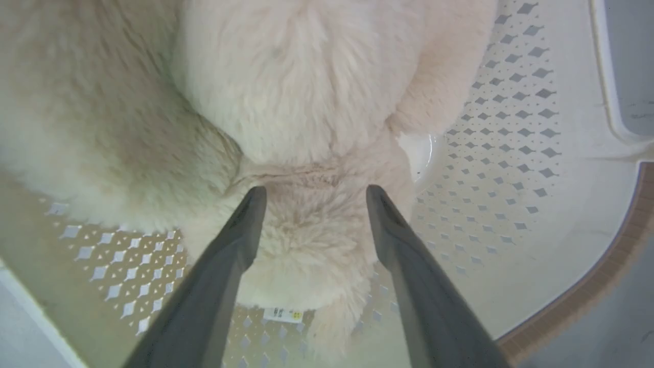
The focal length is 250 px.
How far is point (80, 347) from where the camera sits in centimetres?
9.9

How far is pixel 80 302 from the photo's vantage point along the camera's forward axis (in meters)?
0.11

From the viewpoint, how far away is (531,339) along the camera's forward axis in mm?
115

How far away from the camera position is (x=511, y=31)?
0.16 metres

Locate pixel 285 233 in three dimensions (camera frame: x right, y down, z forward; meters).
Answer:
(-0.017, 0.025, 0.115)

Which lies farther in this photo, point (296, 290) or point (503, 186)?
point (503, 186)

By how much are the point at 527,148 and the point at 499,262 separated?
89 mm

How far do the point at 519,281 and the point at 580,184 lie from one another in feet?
0.24

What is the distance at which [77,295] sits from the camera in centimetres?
10.7

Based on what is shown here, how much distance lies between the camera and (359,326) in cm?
15.3

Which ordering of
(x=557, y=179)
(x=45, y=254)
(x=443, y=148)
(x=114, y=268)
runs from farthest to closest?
(x=443, y=148) → (x=557, y=179) → (x=114, y=268) → (x=45, y=254)

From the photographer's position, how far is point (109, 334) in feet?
0.36

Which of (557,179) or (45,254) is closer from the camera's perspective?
(45,254)

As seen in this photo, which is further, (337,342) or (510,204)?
(510,204)

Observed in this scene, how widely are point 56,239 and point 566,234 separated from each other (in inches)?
10.75

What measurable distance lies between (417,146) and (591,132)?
0.13 metres

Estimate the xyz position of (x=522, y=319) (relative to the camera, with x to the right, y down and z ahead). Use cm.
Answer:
(10.4, 7.4, 12.4)

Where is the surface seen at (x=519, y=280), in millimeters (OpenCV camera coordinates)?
(117, 60, 143)

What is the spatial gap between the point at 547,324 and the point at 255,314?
17.2cm

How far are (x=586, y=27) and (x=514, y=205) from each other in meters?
0.12

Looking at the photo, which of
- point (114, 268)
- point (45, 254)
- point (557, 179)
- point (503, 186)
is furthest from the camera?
point (503, 186)

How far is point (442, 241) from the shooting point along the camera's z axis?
0.19 metres

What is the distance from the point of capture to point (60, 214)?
11.2cm
